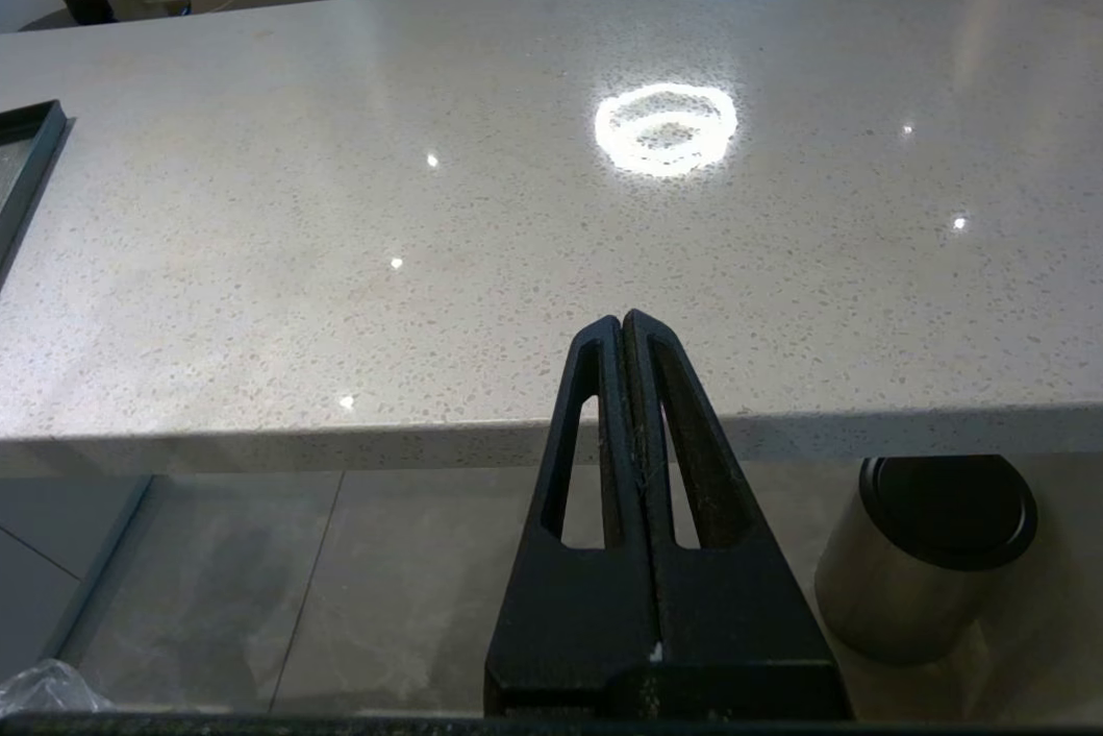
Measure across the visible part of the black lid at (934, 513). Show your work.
Real size ~ 19.7 cm
Edges: (868, 515), (1036, 511)
Size in pixels = sqrt((1036 - 868)**2 + (515 - 511)**2) = 168 px
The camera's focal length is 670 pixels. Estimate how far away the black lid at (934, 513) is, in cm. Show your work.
Depth = focal length * real size / size in pixels = 670 * 19.7 / 168 = 78.6 cm
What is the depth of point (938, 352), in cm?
31.2
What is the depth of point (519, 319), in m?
0.358
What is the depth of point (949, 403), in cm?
29.2
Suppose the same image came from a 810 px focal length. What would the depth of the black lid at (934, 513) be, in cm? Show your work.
Depth = focal length * real size / size in pixels = 810 * 19.7 / 168 = 95.0 cm
